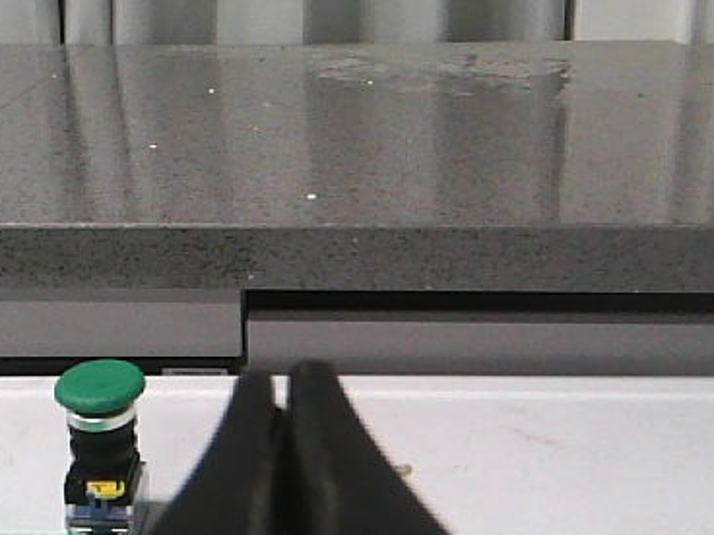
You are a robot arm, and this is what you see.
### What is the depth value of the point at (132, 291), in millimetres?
Somewhere near 552 mm.

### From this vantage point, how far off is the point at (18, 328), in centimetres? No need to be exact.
Roughly 56 cm.

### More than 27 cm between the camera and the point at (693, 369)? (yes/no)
Yes.

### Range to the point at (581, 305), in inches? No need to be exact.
Depth: 22 in.

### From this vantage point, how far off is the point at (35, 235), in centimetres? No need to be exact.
The point at (35, 235) sits about 52 cm away.

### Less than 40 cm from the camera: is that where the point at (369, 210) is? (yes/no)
No.

